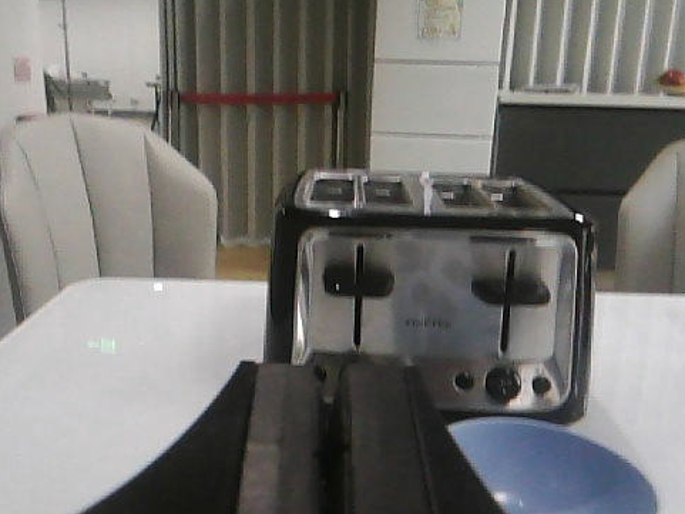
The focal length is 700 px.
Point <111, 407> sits 582 millimeters from the camera.
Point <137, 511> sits 75 millimeters from the camera.
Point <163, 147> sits 1639 millimeters from the camera.
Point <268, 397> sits 105 millimeters from the camera.
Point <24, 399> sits 590 millimeters from the camera.
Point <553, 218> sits 531 millimeters from the camera.
